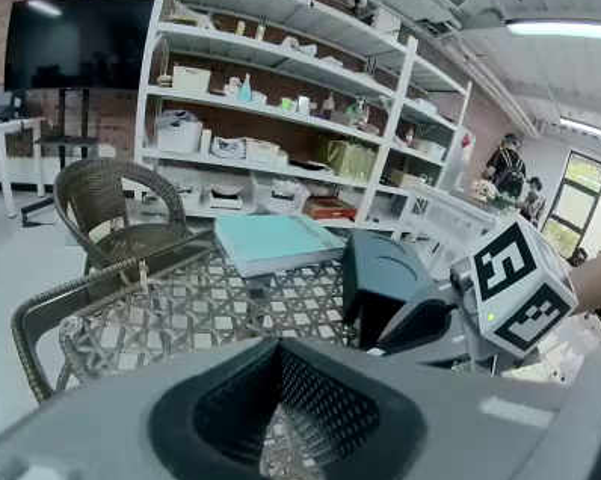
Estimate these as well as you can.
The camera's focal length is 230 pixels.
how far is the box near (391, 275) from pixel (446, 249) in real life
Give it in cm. approx. 189.0 cm
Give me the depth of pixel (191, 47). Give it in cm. approx. 131.6 cm
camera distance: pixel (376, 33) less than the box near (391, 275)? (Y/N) N
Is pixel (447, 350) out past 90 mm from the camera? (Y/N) Y
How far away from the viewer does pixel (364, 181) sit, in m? approx. 2.048 m
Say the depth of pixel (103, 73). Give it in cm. approx. 99.4 cm
